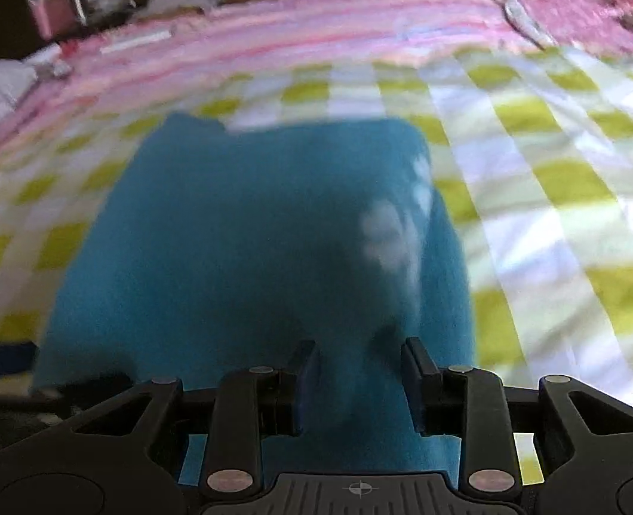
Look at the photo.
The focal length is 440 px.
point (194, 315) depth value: 19.5 cm
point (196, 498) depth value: 5.8 cm
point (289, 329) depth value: 18.0 cm
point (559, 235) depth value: 26.9 cm
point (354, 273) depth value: 18.6 cm
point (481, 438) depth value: 6.6 cm
